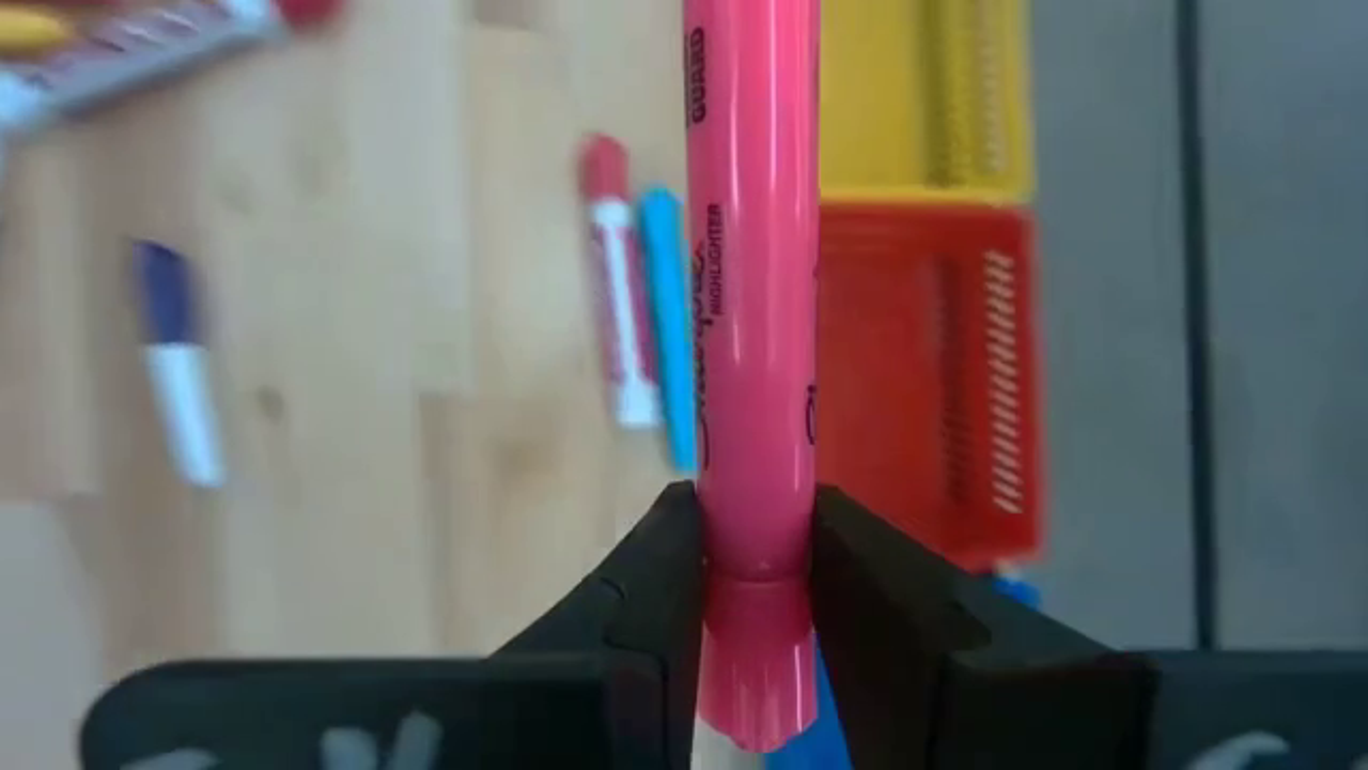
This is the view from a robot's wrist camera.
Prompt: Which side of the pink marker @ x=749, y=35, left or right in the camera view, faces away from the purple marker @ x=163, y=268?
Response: Right.

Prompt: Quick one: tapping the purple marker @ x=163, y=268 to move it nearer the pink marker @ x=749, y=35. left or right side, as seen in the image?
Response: Left.

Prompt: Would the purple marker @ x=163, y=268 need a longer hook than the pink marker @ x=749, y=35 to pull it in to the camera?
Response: Yes.

